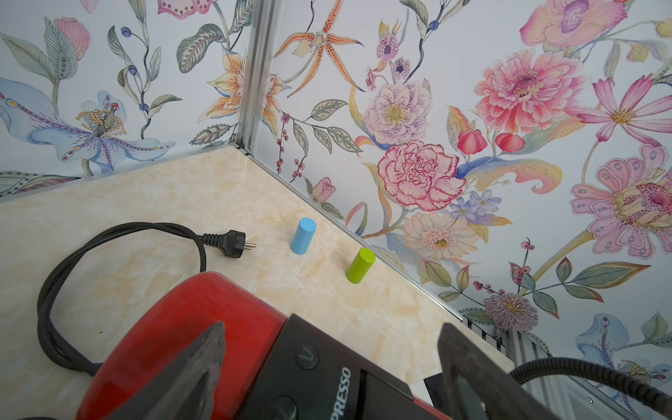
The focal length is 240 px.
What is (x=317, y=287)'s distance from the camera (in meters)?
0.377

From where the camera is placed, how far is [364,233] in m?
0.568

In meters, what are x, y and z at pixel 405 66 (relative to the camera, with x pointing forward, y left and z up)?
(0.407, -0.126, 0.223)

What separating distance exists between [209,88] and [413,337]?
0.579 metres

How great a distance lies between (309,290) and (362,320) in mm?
92

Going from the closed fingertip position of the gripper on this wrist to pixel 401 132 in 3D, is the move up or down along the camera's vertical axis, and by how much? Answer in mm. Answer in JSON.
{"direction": "up", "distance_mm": 179}

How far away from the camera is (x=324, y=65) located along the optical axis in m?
0.474

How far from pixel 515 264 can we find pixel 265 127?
0.609 m

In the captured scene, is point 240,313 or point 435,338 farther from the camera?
point 435,338

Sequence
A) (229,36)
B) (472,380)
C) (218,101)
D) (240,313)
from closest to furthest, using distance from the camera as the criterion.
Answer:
1. (472,380)
2. (240,313)
3. (229,36)
4. (218,101)

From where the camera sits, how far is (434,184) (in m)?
0.452

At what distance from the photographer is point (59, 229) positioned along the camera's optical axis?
0.962 feet

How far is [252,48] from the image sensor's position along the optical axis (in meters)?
0.506

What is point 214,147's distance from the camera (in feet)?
1.860

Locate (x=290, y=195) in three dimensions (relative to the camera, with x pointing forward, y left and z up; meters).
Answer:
(0.513, 0.093, 0.018)

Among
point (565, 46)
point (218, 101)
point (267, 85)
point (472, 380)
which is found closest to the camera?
point (472, 380)

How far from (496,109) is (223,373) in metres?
0.454

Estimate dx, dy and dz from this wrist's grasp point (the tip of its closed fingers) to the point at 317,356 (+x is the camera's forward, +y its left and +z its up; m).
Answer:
(0.012, 0.007, -0.014)

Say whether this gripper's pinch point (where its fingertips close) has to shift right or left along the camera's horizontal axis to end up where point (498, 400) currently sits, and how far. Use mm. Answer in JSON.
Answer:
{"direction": "right", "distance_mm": 46}

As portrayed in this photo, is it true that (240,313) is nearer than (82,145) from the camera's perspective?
Yes

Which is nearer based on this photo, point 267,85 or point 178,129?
point 178,129

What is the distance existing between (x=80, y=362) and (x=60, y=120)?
302 millimetres

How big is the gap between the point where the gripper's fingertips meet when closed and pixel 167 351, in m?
0.068

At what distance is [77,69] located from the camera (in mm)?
311

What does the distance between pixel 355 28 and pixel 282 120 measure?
0.801 ft

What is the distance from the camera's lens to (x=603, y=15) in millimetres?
287

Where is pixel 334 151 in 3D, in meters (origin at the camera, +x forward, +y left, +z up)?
(0.530, -0.003, 0.113)
